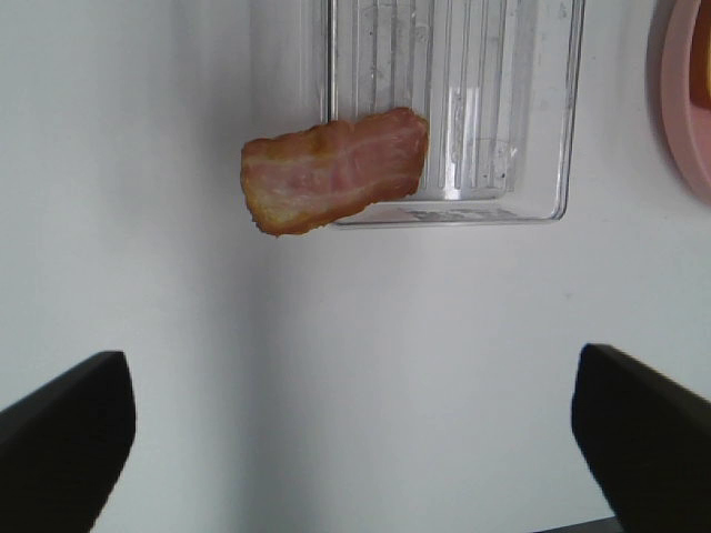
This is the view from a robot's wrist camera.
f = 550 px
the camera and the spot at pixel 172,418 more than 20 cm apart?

Yep

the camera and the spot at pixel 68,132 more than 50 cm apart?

Nope

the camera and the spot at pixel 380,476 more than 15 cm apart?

Yep

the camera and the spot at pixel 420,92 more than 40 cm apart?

Nope

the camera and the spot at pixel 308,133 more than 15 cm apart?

Yep

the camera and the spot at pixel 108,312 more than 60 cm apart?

Nope

